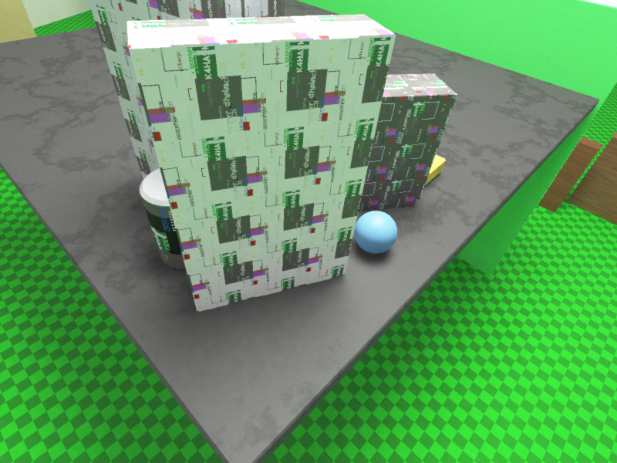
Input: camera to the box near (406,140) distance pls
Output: 487 mm.
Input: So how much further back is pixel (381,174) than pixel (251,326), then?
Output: 107 mm.
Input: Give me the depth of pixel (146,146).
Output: 487 mm.
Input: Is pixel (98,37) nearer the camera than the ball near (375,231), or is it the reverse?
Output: The ball near (375,231).
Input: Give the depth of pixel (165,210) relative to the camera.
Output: 390 mm.
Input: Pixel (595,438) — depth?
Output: 1026 mm.
